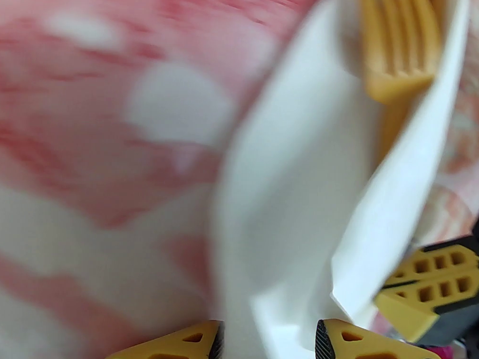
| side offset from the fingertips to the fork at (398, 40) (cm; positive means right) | +4.3 |
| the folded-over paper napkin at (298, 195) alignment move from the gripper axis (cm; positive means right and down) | +1.4, -3.5 |
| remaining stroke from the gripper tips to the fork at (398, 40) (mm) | 27 |
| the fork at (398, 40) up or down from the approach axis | up |
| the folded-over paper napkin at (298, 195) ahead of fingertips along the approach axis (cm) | 1.9 |
